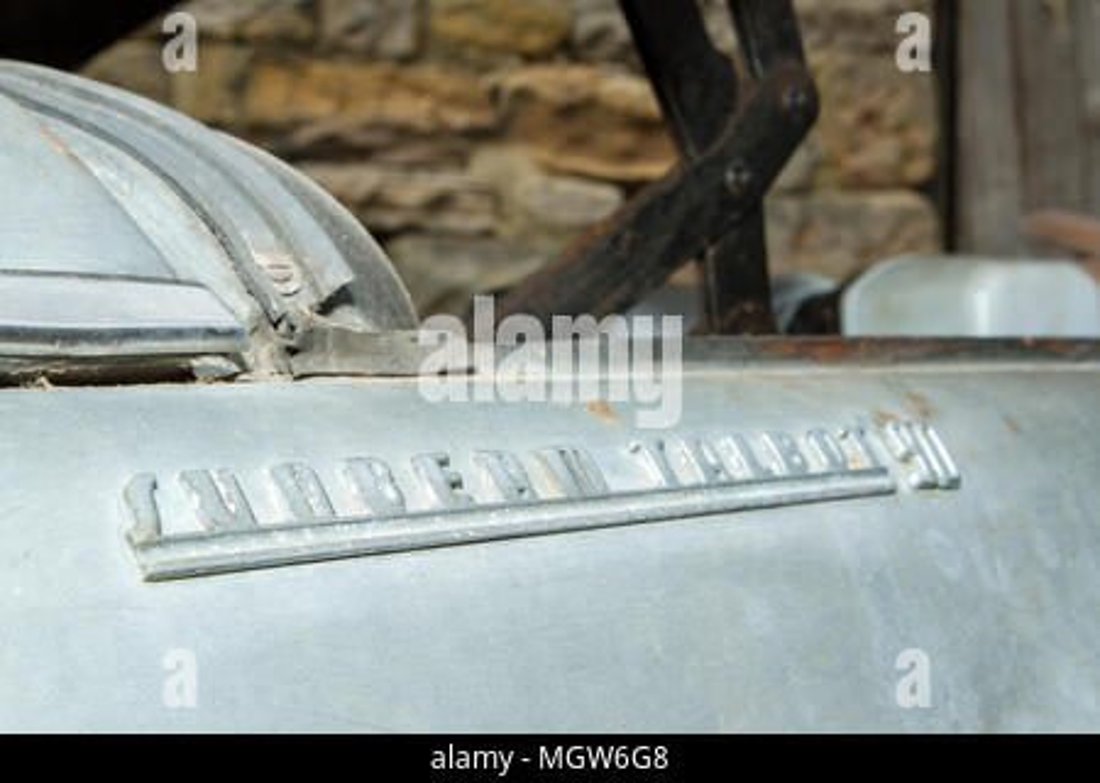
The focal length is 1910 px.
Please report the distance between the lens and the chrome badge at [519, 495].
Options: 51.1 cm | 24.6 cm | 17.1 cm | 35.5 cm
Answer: 51.1 cm
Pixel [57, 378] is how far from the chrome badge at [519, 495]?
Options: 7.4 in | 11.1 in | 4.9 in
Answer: 4.9 in
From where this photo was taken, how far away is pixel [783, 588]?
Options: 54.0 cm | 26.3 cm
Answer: 54.0 cm
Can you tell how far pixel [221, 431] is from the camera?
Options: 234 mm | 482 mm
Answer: 482 mm
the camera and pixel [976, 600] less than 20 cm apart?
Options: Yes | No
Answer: No
